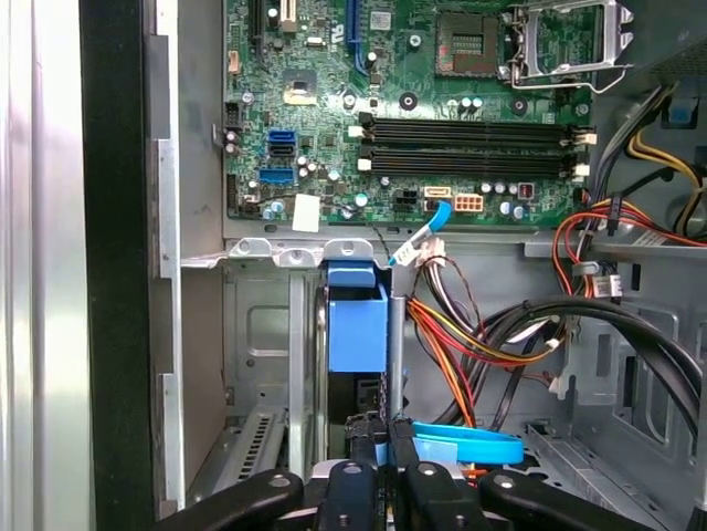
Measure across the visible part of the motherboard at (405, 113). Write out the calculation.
Real size ≈ 24.3 cm
Edge pixels: (224, 113), (589, 113)
Size in pixels = 589 - 224 = 365 px
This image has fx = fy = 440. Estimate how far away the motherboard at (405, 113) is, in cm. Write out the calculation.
Distance from the camera = focal length × real size / size in pixels = 440 × 24.3 / 365 = 29.3 cm
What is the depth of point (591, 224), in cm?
28.8
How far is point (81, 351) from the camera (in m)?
0.311
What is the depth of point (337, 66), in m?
0.286
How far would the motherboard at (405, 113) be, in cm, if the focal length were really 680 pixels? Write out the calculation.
Distance from the camera = focal length × real size / size in pixels = 680 × 24.3 / 365 = 45.3 cm
